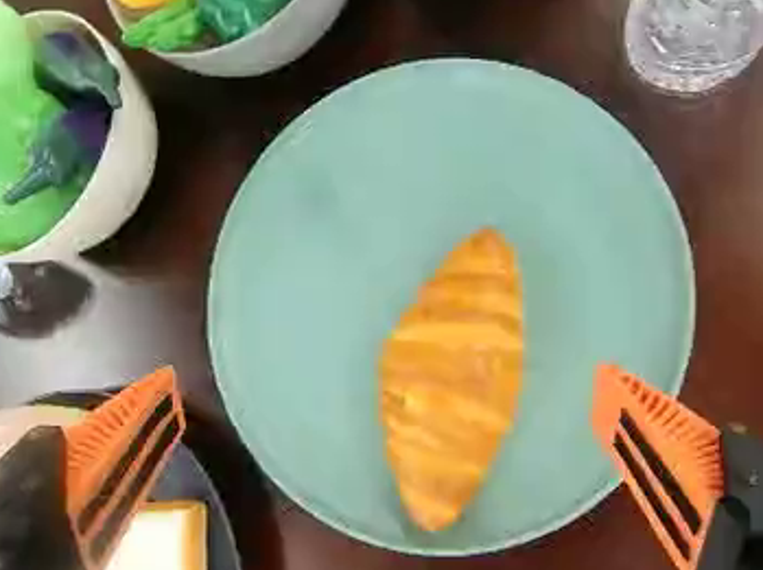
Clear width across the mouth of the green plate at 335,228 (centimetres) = 24
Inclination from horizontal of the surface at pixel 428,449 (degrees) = 21
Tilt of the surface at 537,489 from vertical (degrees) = 74
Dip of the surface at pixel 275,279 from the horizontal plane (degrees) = 11
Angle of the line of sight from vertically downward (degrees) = 21
